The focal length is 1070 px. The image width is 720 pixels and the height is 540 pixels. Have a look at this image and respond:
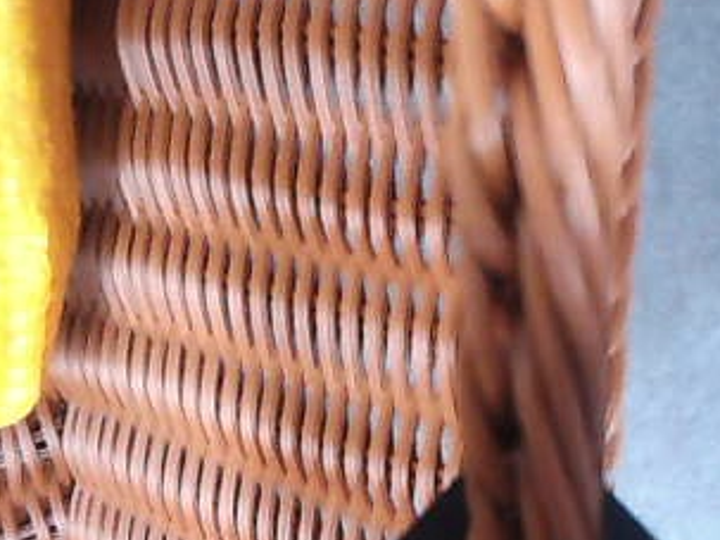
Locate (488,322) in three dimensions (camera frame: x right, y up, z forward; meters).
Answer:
(0.012, -0.005, 0.099)

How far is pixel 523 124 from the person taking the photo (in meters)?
0.093

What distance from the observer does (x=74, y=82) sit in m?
0.229

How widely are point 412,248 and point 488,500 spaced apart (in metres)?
0.079

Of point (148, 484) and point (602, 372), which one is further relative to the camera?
point (148, 484)

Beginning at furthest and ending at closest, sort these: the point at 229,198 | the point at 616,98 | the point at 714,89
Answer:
the point at 714,89 > the point at 229,198 > the point at 616,98

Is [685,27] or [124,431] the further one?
[685,27]

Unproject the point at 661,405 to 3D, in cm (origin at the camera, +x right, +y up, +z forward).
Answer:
(8.8, -4.0, 30.6)

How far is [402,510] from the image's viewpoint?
18.3 cm

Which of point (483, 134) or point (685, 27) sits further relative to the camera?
point (685, 27)

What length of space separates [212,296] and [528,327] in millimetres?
123

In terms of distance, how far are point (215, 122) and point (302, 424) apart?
2.26 inches

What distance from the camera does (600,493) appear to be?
0.326 ft

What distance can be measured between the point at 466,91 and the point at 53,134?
0.136 m

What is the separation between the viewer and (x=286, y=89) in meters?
0.191

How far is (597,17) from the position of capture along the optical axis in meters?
0.089

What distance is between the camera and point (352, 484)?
191 mm

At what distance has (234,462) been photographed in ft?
0.698

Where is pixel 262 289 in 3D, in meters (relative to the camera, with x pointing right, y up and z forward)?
(-0.017, -0.004, 0.201)

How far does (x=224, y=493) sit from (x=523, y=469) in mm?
127

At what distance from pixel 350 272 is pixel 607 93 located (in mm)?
100

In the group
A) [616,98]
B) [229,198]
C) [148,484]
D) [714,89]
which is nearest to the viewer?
[616,98]

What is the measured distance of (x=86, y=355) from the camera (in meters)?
0.242
